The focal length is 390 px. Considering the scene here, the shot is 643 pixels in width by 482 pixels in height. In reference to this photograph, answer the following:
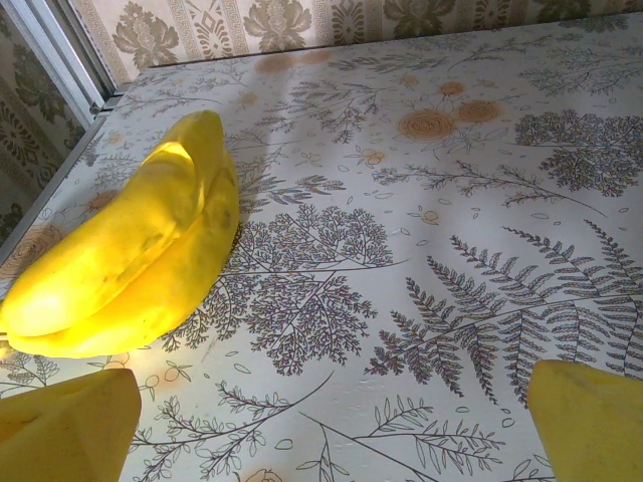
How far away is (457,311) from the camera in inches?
7.22

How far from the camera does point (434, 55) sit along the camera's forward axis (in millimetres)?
357

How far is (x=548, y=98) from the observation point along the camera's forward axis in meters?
0.290

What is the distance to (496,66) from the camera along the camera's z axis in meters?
0.331

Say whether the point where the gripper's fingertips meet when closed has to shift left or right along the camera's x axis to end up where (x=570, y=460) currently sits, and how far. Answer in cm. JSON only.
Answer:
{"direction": "right", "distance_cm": 4.8}

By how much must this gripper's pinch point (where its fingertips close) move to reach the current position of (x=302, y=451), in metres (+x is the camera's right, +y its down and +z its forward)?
(-0.010, 0.047, 0.058)

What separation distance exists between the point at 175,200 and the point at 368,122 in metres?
0.173

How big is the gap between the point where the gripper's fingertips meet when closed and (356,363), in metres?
0.083

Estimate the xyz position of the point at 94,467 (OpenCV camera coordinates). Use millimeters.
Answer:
(-47, 46, 79)

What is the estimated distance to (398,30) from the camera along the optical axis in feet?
1.311

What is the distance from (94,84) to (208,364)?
37.8 centimetres

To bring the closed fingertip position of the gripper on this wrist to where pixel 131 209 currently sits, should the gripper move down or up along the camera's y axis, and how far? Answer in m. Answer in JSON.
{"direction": "up", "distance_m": 0.048}

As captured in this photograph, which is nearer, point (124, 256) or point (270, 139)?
point (124, 256)

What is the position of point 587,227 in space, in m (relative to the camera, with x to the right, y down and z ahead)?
(0.140, -0.008, 0.207)

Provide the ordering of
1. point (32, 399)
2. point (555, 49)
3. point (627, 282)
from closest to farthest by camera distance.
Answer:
point (32, 399) → point (627, 282) → point (555, 49)

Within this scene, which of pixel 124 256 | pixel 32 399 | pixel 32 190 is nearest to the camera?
pixel 32 399

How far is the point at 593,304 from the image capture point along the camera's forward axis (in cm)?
17.7

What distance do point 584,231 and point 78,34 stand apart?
1.560 ft

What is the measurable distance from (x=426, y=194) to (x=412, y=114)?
9.0cm

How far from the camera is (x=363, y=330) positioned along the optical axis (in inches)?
7.20

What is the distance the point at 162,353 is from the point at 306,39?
0.351 metres

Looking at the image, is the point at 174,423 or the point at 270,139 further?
the point at 270,139

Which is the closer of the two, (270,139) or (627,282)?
(627,282)

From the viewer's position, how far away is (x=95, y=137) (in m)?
0.334

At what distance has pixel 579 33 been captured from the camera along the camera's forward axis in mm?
352

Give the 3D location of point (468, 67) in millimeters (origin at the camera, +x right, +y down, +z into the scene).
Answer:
(124, -150, 335)

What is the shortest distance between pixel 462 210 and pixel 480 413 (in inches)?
4.48
